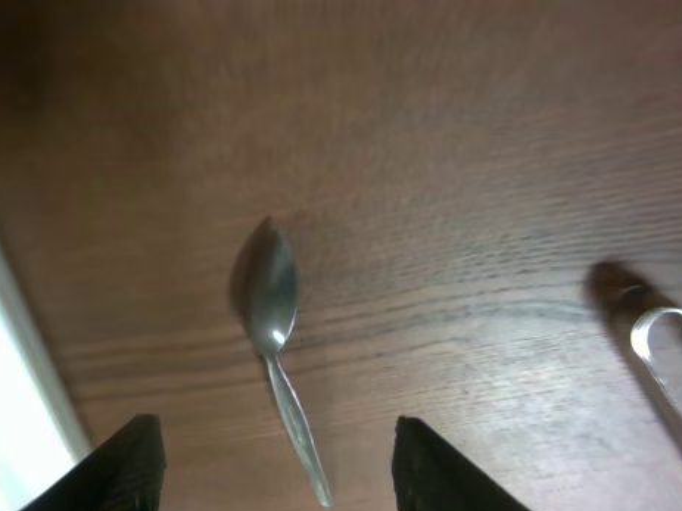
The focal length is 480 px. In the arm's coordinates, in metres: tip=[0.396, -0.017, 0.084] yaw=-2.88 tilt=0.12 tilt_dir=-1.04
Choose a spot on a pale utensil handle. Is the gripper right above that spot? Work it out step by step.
Pale utensil handle: at (287, 404)
Spot straight below the gripper: (281, 278)
Offset right in the picture: about 0.003 m
Offset up in the picture: about -0.057 m
Picture right, in the arm's axes = (cos(yaw), sin(yaw)) = (cos(-2.88), sin(-2.88)) = (-0.966, -0.259)
Picture up, in the arm's axes = (-sin(yaw), cos(yaw)) = (0.259, -0.966)
Move = offset right * picture right + offset up * picture up = 0.003 * (-0.966, -0.259) + (-0.057) * (0.259, -0.966) = (-0.018, 0.054) m
Target = tip + move = (0.396, -0.017) + (-0.018, 0.054) = (0.378, 0.037) m
Distance to move = sqrt((-0.018)^2 + 0.054^2) = 0.057 m
Lined up (within 0.02 m)? 0.057 >= 0.02, so no
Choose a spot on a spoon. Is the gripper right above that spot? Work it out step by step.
Spoon: at (265, 296)
Spot straight below the gripper: (281, 278)
Offset right in the picture: about -0.006 m
Offset up in the picture: about -0.008 m
Picture right, in the arm's axes = (cos(yaw), sin(yaw)) = (cos(-2.88), sin(-2.88)) = (-0.966, -0.259)
Picture up, in the arm's axes = (-sin(yaw), cos(yaw)) = (0.259, -0.966)
Move = offset right * picture right + offset up * picture up = -0.006 * (-0.966, -0.259) + (-0.008) * (0.259, -0.966) = (0.004, 0.009) m
Target = tip + move = (0.396, -0.017) + (0.004, 0.009) = (0.400, -0.008) m
Distance to move = sqrt(0.004^2 + 0.009^2) = 0.010 m
Lined up (within 0.02 m)? 0.010 < 0.02, so yes
